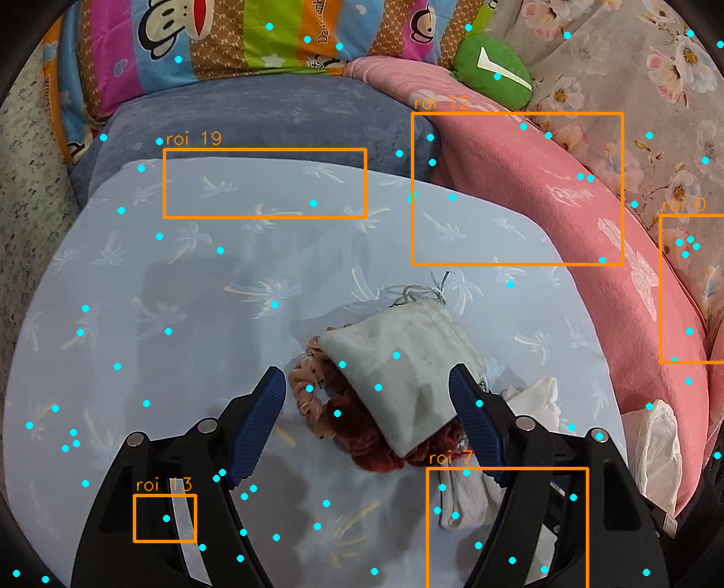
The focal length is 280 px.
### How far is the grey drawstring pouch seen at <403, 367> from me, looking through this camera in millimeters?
141

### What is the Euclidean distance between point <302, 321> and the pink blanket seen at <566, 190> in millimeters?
530

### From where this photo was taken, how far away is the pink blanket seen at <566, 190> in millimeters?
411

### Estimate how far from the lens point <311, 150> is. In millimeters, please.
428

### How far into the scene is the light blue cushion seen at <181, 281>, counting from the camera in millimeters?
183

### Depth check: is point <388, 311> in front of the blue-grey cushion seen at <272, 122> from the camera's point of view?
yes

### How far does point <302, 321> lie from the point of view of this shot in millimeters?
192

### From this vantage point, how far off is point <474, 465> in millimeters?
146

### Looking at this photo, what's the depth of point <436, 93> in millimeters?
549

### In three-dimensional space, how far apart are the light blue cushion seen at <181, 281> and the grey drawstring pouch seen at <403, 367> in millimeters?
177

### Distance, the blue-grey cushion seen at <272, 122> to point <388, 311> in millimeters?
403

